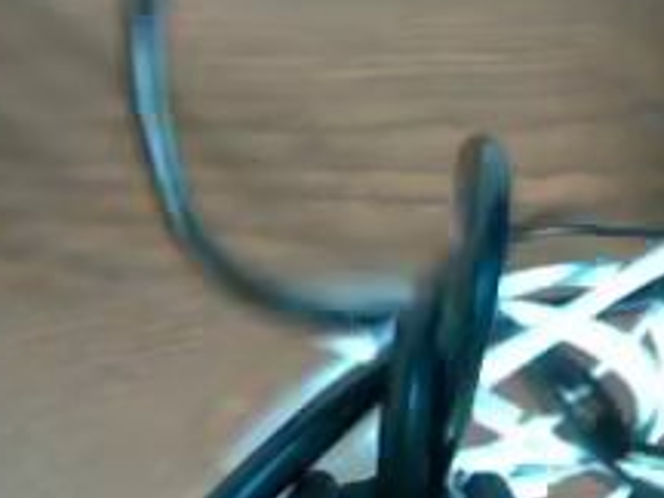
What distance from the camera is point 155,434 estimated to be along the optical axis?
37.0 cm

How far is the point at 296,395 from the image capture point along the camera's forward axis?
397 millimetres

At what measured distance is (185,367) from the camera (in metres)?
0.382

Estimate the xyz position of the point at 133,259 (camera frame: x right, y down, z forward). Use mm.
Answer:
(-74, 3, 386)

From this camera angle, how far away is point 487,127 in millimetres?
484

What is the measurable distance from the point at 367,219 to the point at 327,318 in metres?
0.050

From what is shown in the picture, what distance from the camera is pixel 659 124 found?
0.539 meters

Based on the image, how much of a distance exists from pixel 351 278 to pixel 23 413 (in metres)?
0.141

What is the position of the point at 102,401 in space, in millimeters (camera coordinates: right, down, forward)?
(-80, 53, 365)

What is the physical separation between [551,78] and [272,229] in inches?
7.45

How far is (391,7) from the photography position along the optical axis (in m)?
0.481

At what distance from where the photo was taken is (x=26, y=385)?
355 millimetres

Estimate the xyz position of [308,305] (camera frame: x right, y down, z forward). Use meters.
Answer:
(-0.008, 0.022, 0.412)

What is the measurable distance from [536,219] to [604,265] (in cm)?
4.1

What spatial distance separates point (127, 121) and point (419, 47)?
0.154 m

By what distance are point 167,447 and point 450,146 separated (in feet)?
0.637

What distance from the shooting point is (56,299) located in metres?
0.369

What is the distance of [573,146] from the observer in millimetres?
505
